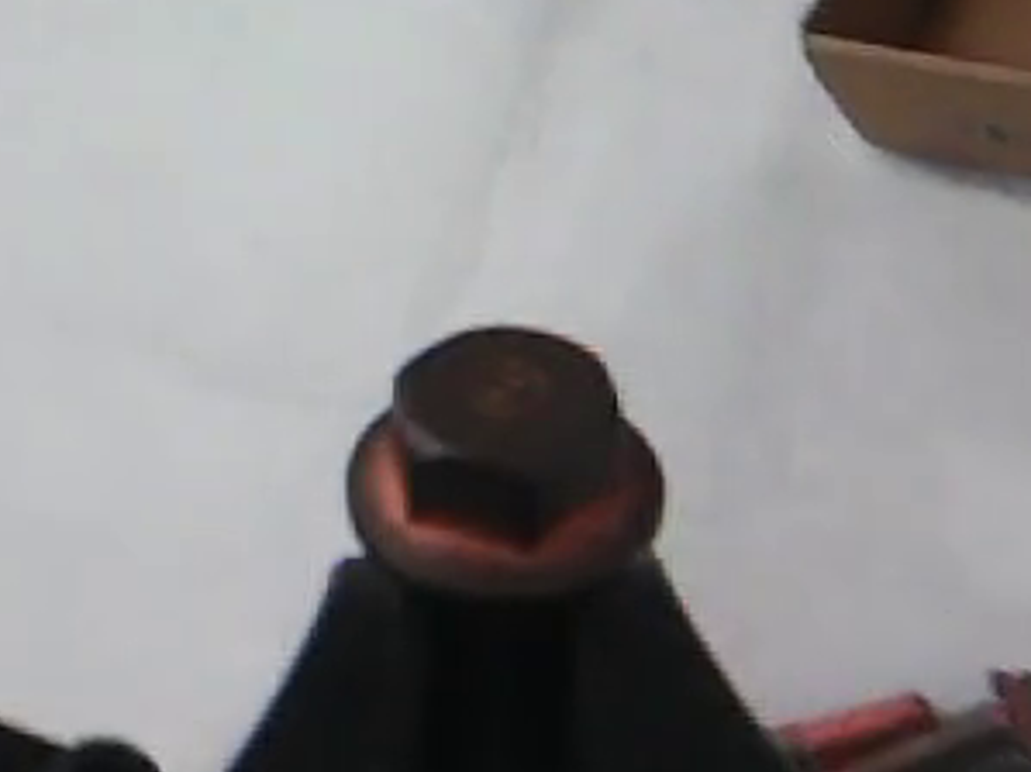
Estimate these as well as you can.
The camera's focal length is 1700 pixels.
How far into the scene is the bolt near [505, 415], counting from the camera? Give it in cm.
9.6
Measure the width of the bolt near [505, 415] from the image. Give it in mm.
13
